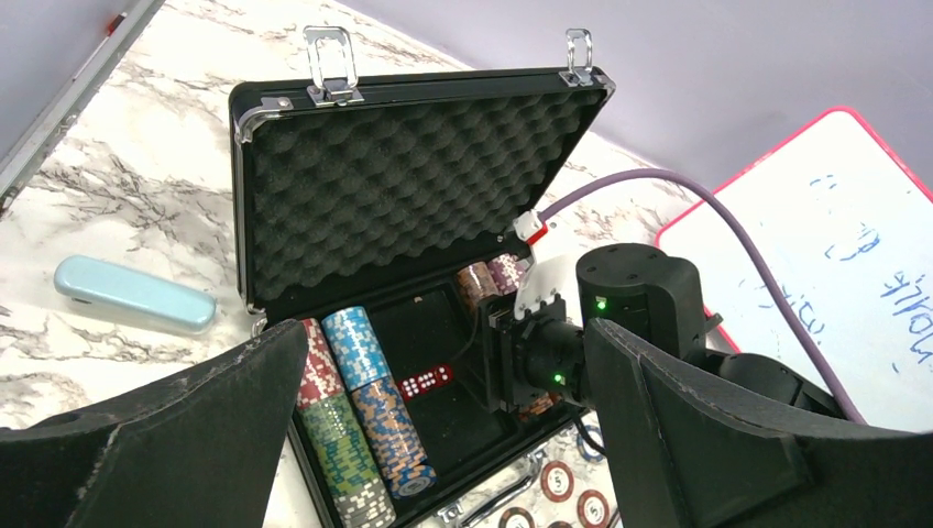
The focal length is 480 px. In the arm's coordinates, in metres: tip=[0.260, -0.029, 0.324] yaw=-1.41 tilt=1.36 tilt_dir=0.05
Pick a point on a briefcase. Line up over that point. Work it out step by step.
Briefcase: at (393, 165)
Going straight down, the gripper lands at: (296, 440)
Gap right in the picture: about 0.018 m
Gap up in the picture: about 0.174 m
Picture right, in the arm's axes = (cos(yaw), sin(yaw)) = (cos(-1.41), sin(-1.41)) = (0.160, -0.987)
Picture up, in the arm's axes = (-sin(yaw), cos(yaw)) = (0.987, 0.160)
Move = gap right * picture right + gap up * picture up = 0.018 * (0.160, -0.987) + 0.174 * (0.987, 0.160) = (0.175, 0.010) m
New position = tip + move = (0.260, -0.029) + (0.175, 0.010) = (0.435, -0.019) m
Length of the move = sqrt(0.175^2 + 0.010^2) = 0.175 m
Lined up before moving (within 0.02 m)? 0.175 >= 0.02, so no
